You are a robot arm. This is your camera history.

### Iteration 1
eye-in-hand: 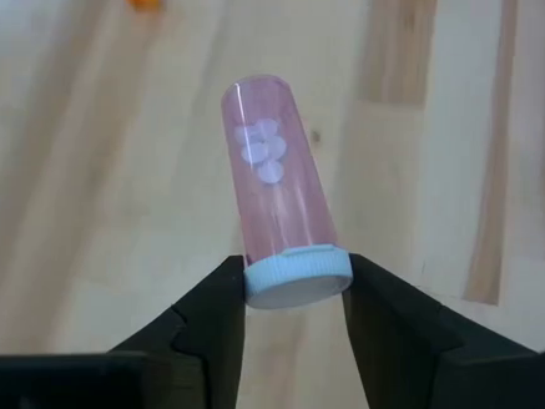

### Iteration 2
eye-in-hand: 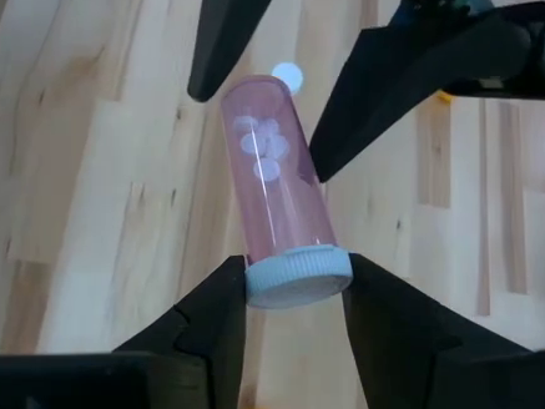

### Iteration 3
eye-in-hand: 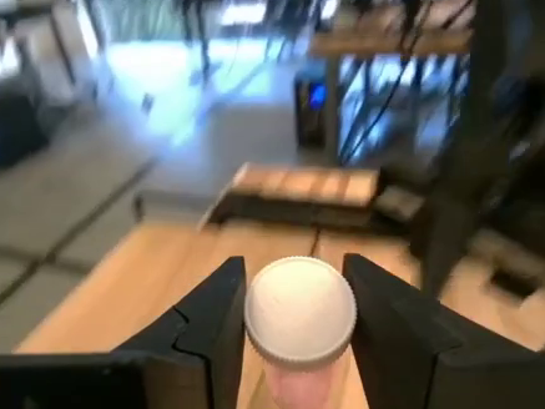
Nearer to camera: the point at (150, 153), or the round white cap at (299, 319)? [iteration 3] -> The closer one is the round white cap at (299, 319).

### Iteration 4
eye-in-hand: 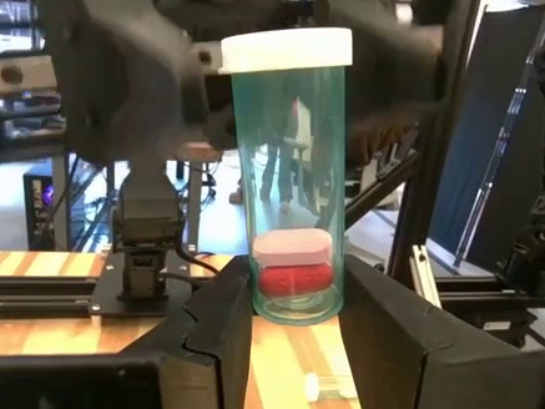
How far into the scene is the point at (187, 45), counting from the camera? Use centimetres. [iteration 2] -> Estimated at 38.7 cm.
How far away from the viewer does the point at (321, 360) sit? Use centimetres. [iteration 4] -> It's 47.7 cm away.
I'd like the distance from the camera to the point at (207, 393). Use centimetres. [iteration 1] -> About 6.2 cm.
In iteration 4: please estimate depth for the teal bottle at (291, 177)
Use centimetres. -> That's 8.7 cm.
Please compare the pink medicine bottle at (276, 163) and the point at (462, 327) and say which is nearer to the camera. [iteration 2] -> The closer one is the point at (462, 327).
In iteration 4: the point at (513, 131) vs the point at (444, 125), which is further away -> The point at (513, 131) lies farther out.
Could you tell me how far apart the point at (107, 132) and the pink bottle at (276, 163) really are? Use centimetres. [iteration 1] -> ~19.3 cm
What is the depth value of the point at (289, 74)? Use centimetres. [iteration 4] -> It's roughly 7.9 cm from the lens.
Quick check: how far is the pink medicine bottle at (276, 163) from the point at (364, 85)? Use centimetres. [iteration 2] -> Close to 6.4 cm.
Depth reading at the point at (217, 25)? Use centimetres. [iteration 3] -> Close to 397.8 cm.
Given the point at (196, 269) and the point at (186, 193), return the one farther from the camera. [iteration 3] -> The farther one is the point at (186, 193).
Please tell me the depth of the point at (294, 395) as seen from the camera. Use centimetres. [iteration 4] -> The camera is 41.9 cm from the point at (294, 395).
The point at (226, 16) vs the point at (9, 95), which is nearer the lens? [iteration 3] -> The point at (9, 95) is nearer.
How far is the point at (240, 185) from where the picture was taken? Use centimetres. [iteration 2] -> It's roughly 10.9 cm from the lens.
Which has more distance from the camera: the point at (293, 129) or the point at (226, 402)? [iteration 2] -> My answer is the point at (293, 129).
